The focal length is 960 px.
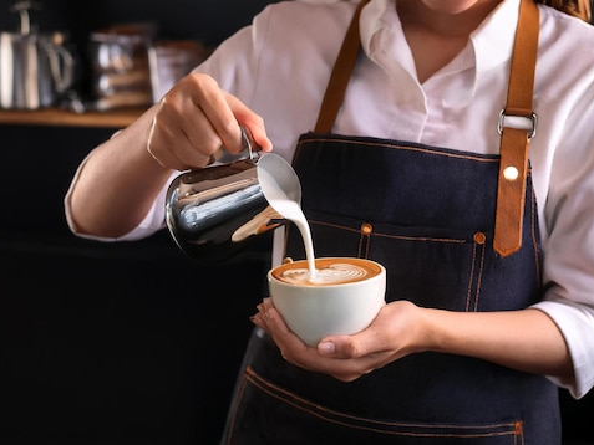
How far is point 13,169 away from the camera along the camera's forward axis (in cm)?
305

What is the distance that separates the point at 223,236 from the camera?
1.17m

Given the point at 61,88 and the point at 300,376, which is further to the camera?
the point at 61,88

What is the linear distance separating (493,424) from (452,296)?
0.64ft

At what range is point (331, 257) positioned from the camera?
132 centimetres

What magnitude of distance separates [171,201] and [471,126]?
0.46 metres

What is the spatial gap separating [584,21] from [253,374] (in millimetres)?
730

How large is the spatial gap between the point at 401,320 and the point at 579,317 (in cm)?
30

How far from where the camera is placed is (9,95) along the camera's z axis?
290cm

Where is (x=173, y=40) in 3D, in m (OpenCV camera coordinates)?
(-0.39, -0.58, 3.03)

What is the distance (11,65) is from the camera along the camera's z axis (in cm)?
290

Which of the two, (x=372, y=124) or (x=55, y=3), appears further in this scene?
(x=55, y=3)

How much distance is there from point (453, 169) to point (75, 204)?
1.88 ft

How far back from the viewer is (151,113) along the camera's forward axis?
133 centimetres

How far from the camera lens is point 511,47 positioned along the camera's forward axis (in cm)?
137

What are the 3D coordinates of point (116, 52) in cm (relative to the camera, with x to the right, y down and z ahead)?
(-55, -52, 289)

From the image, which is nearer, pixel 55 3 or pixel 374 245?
pixel 374 245

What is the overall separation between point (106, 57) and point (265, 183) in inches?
74.0

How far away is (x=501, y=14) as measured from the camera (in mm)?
1364

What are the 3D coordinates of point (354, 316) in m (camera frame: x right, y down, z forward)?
(0.07, 0.11, 1.11)

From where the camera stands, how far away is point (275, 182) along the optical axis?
3.92ft
